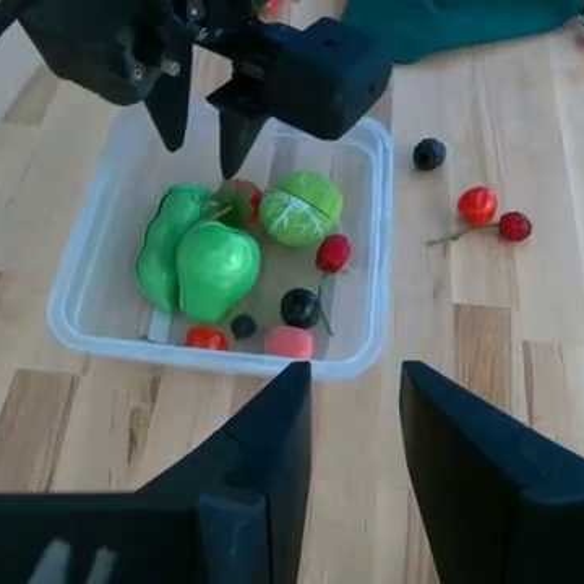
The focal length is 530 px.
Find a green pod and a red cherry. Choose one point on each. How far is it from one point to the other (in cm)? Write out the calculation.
Green pod: pixel (185, 197), depth ~ 34.7 cm
Red cherry: pixel (333, 252), depth ~ 33.7 cm
Offset across the image ~ 10.4 cm
Depth offset = 34.7 - 33.7 = 1.0 cm
Distance = sqrt(offset across the image**2 + depth offset**2) = sqrt(10.4**2 + 1.0**2) = 10.4 cm
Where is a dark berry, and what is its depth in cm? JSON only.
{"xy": [430, 151], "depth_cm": 38.3}
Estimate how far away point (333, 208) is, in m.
0.343
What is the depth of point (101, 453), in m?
0.301
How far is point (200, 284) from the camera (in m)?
0.309
